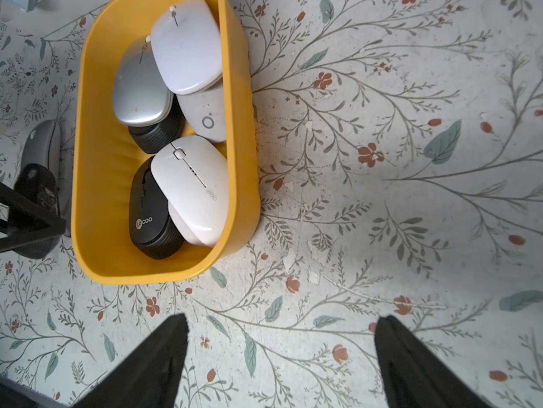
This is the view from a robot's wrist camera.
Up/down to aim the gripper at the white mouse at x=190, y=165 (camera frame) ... Up.
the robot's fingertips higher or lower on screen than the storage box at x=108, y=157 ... Lower.
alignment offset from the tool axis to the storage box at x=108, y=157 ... 17.3 cm left and 0.9 cm up.
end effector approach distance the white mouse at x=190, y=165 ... 12.2 cm.
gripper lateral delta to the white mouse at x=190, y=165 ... 7.8 cm left.
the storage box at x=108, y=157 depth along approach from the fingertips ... 16.1 cm.
